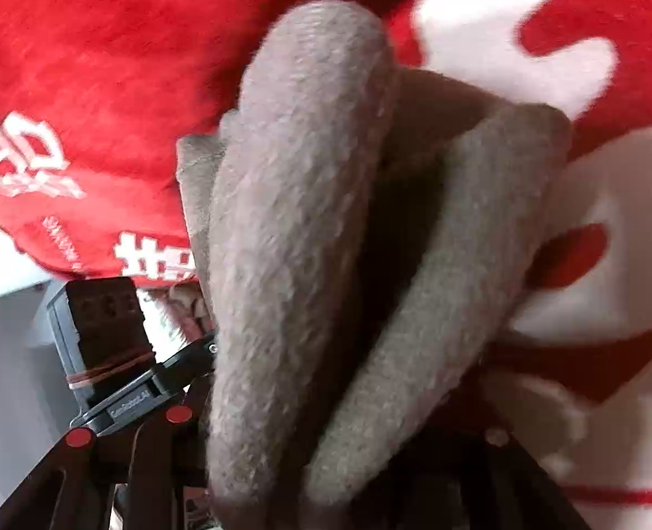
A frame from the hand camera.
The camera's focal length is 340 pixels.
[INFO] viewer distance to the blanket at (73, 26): 12.3 centimetres
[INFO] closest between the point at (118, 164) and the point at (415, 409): the point at (415, 409)
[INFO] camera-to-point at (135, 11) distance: 12.8 centimetres
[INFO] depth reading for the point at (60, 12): 11.0 centimetres
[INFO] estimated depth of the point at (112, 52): 15.3 centimetres
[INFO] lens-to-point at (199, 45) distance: 16.6 centimetres
